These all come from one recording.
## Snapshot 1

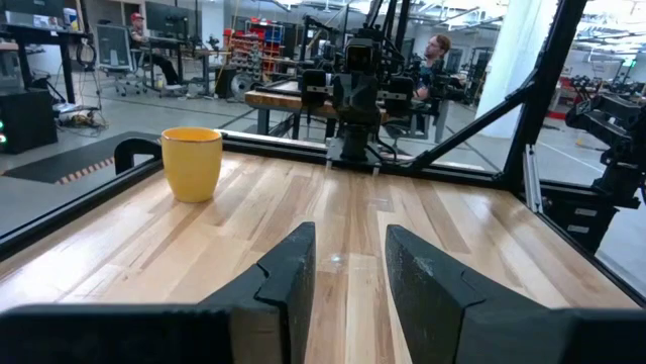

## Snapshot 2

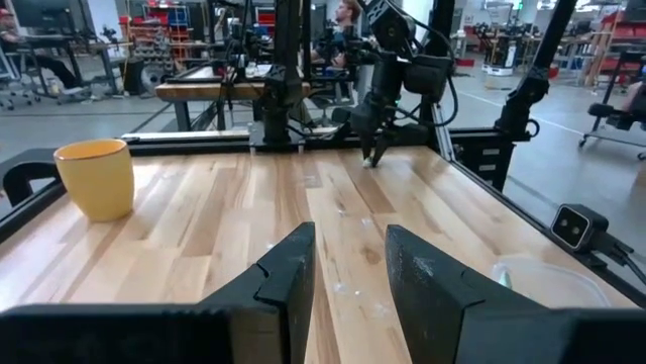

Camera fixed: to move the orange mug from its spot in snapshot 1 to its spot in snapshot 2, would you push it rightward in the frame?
No
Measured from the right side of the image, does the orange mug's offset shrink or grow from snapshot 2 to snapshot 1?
Shrink
